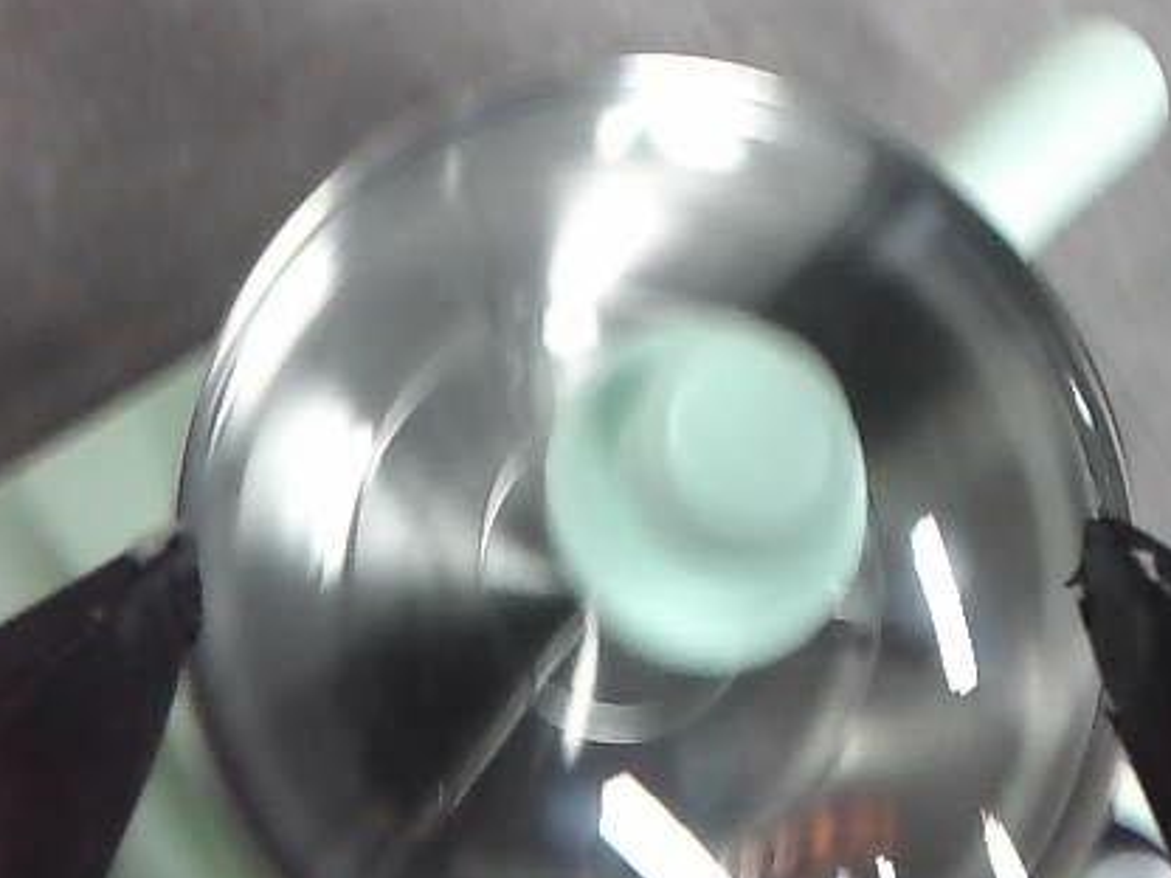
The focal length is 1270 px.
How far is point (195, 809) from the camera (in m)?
0.18
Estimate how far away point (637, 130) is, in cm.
22.9
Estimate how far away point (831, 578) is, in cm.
18.7
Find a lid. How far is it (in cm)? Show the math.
Location: (541, 707)
Edges: (184, 496), (1121, 490)
Size in the image = √((1121 - 184)² + (496 - 490)²) = 937 px
True size ≈ 15.4 cm
Depth = focal length · true size / size in the image = 1270 · 15.4 / 937 = 20.9 cm
